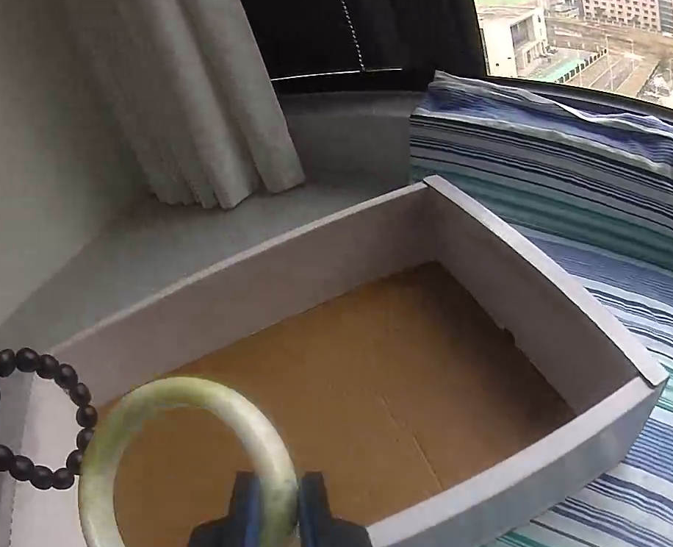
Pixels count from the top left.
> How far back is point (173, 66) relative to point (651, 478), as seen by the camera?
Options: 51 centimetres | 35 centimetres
35 centimetres
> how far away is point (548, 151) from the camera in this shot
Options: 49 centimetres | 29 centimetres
49 centimetres
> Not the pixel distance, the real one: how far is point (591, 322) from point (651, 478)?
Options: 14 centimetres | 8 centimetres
14 centimetres
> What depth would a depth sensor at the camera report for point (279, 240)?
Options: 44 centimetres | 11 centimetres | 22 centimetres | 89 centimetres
44 centimetres
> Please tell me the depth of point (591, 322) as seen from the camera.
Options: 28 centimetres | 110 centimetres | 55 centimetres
28 centimetres
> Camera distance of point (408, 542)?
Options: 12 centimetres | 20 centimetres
20 centimetres
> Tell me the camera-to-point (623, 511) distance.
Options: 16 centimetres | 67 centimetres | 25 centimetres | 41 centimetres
25 centimetres
